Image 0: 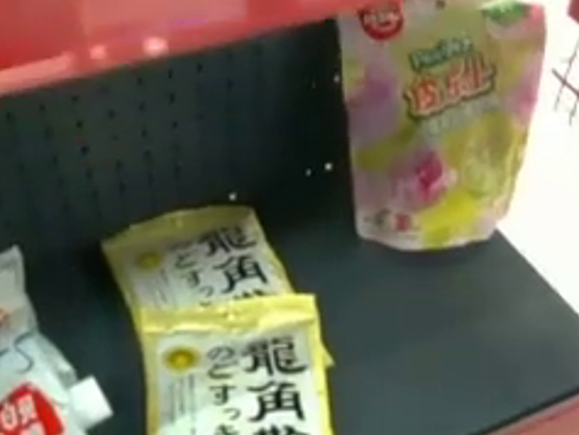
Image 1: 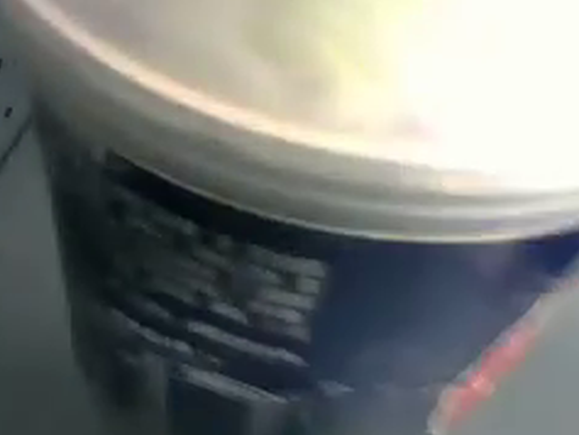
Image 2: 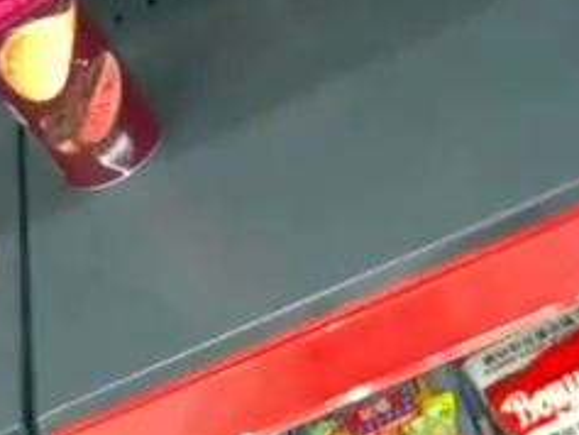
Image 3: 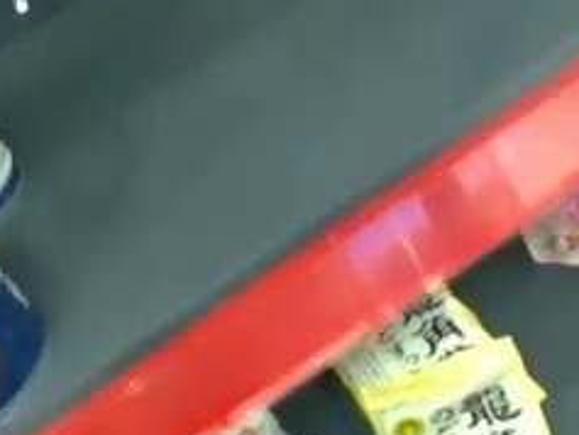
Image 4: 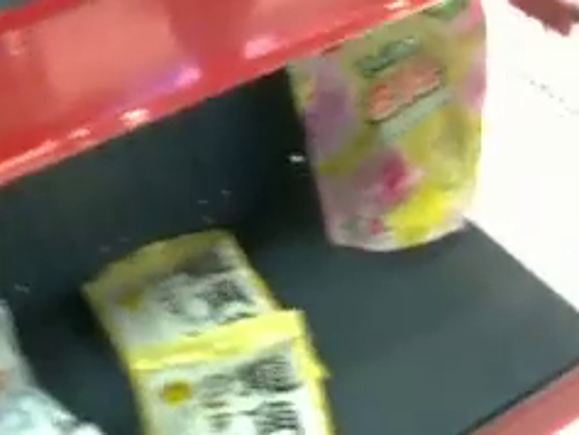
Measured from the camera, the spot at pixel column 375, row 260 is 689 mm away.
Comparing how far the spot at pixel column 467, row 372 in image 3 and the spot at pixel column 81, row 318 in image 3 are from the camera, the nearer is the spot at pixel column 81, row 318 in image 3.
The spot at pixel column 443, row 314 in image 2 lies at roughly 328 mm from the camera.
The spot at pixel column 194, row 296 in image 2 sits 354 mm from the camera.
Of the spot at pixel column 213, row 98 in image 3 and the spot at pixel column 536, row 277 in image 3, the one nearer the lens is the spot at pixel column 213, row 98 in image 3.
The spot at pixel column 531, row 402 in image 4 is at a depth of 583 mm.
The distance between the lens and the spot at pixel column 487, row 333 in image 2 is 331 mm.
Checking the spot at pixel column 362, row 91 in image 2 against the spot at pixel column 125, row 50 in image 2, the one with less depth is the spot at pixel column 362, row 91 in image 2.
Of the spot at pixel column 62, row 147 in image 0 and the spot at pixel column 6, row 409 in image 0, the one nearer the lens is the spot at pixel column 6, row 409 in image 0.
